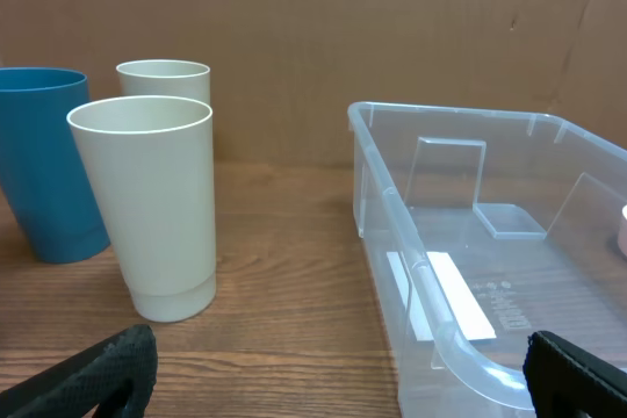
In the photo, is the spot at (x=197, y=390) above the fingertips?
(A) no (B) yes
A
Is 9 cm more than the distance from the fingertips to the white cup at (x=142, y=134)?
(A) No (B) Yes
A
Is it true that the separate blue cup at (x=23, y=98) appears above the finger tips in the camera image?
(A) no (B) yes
B
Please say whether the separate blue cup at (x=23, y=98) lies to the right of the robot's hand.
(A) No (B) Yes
A
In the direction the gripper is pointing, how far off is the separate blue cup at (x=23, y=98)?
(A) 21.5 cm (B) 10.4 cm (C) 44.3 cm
A
